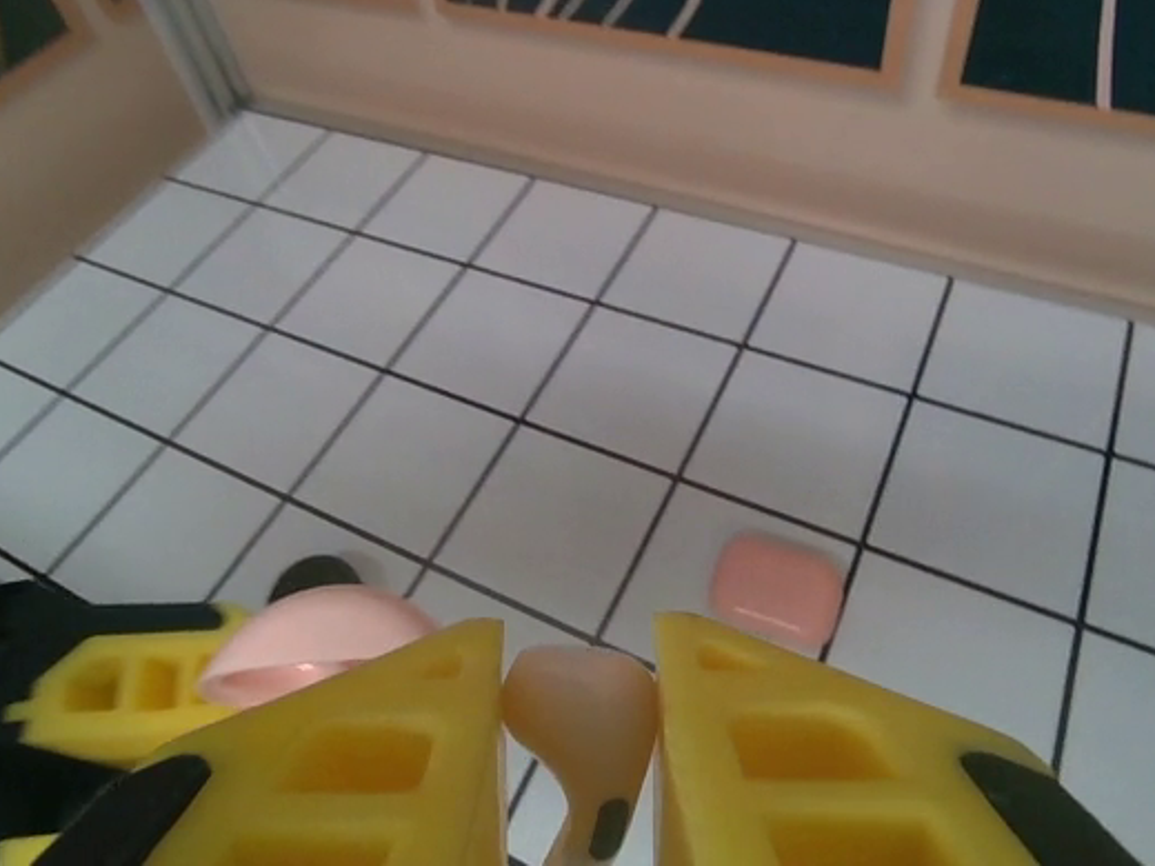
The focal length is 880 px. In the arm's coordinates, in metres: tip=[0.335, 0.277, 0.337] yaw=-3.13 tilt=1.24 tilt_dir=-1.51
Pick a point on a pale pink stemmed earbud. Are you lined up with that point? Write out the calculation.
Pale pink stemmed earbud: at (583, 707)
Where the gripper would land if lowered straight down: (580, 666)
Gap right in the picture ≈ 0.000 m
Gap up in the picture ≈ -0.005 m
Picture right, in the arm's axes = (cos(yaw), sin(yaw)) = (cos(-3.13), sin(-3.13)) = (-1.000, -0.012)
Picture up, in the arm's axes = (-sin(yaw), cos(yaw)) = (0.012, -1.000)
Move = gap right × picture right + gap up × picture up = 0.000 × (-1.000, -0.012) + (-0.005) × (0.012, -1.000) = (0.000, 0.005) m
Target = tip + move = (0.335, 0.277) + (0.000, 0.005) = (0.335, 0.282) m
Distance to move = √(0.000² + 0.005²) = 0.005 m
Lined up (within 0.02 m)? 0.005 < 0.02, so yes
